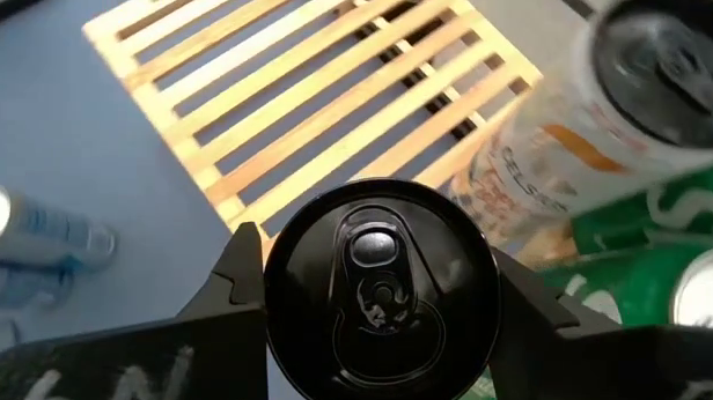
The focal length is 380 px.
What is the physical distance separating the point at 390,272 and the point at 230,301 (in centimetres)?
3.8

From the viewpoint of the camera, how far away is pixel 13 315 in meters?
0.37

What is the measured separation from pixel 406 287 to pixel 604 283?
108 millimetres

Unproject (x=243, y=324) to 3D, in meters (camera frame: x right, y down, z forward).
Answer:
(-0.019, 0.021, 0.063)

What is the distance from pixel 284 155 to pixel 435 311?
0.20 metres

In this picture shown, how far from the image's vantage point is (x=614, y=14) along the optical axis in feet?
0.36

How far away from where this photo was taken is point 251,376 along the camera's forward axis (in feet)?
0.23

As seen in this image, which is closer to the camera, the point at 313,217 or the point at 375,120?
the point at 313,217

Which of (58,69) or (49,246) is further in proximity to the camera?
(58,69)

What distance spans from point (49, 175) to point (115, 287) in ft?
0.50

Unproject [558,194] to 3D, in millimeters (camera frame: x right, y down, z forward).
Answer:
(79, -2, 143)

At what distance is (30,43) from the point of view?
1.519 feet

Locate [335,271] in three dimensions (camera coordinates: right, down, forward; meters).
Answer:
(-0.005, 0.018, 0.093)

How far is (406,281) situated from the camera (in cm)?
8.9

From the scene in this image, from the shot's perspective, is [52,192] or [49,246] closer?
[49,246]

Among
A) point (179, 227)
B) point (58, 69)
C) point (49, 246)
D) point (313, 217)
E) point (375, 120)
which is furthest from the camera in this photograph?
point (58, 69)

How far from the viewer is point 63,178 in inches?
16.40

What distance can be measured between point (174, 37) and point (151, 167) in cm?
18.8

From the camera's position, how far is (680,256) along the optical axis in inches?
5.21

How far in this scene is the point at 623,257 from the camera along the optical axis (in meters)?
0.16

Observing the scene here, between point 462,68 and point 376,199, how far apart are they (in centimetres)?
22.5

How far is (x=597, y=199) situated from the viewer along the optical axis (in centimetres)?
13.6

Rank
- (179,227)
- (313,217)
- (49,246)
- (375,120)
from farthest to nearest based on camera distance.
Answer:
(179,227) → (49,246) → (375,120) → (313,217)
